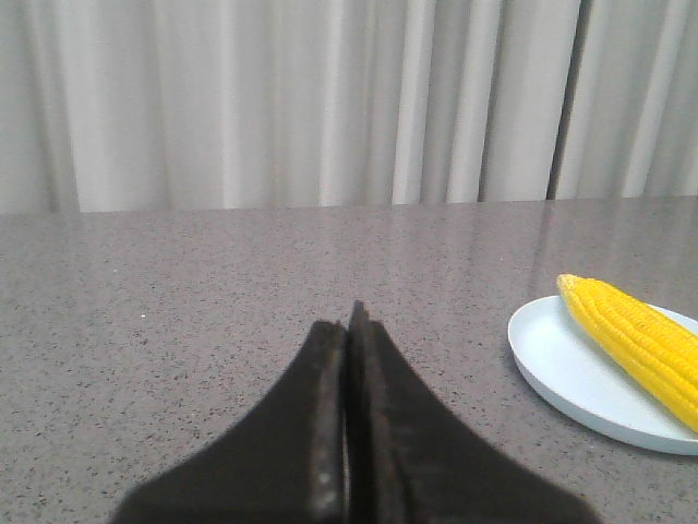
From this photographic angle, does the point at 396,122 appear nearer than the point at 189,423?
No

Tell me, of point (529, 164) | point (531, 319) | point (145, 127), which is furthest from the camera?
point (529, 164)

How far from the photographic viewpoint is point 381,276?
1.829 feet

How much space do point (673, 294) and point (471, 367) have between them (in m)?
0.269

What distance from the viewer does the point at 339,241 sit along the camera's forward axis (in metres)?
0.642

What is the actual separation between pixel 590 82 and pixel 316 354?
2.646 feet

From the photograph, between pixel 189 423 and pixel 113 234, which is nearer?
pixel 189 423

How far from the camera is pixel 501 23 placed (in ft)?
2.418

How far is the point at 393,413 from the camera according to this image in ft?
0.262

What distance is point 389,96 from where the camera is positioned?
74.1 centimetres

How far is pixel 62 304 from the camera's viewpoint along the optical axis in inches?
18.99

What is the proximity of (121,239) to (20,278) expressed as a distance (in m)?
0.120

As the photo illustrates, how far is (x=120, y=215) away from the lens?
0.698 m

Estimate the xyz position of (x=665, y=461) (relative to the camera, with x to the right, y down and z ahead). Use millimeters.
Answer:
(194, 137, 330)

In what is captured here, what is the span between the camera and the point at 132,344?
1.405ft

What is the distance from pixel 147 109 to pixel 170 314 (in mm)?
336

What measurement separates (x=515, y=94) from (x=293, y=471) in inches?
31.07

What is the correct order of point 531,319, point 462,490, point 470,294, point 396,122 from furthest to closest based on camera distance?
1. point 396,122
2. point 470,294
3. point 531,319
4. point 462,490

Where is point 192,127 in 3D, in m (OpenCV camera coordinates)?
(-0.209, -0.146, 0.711)

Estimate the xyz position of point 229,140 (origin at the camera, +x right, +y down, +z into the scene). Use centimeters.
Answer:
(-15.9, -12.9, 70.8)

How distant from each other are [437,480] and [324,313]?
1.387ft

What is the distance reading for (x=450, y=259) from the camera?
0.605 meters

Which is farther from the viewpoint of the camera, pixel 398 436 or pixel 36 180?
pixel 36 180
